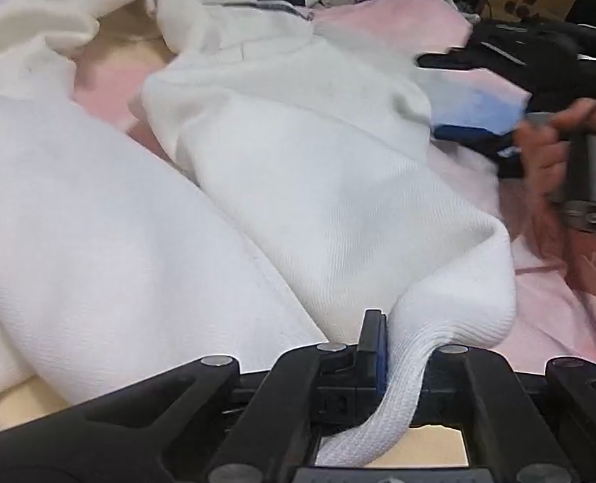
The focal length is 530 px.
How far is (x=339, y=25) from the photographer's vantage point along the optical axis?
665 mm

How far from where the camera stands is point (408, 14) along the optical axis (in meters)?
0.700

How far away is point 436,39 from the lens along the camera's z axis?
0.661 metres

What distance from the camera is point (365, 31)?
657 mm
